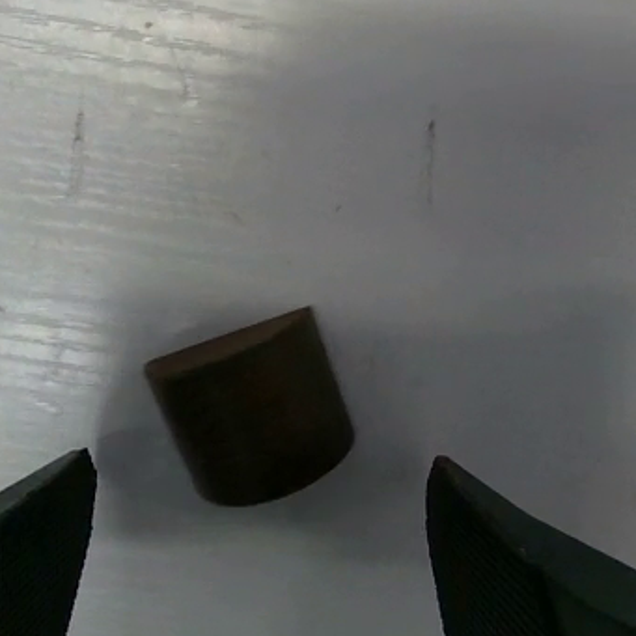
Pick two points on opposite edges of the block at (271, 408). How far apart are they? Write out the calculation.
Real size ≈ 3.3 cm
Opposite edges: (176, 442), (338, 386)
Size in pixels = √((338 − 176)² + (442 − 386)²) = 171 px
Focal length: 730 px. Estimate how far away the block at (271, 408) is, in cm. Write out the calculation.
Depth = focal length × real size / size in pixels = 730 × 3.3 / 171 = 14.1 cm
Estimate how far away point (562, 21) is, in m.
0.125
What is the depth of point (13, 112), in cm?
13.4
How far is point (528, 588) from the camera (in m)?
0.086
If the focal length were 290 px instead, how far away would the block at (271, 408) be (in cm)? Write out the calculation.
Depth = focal length × real size / size in pixels = 290 × 3.3 / 171 = 5.6 cm
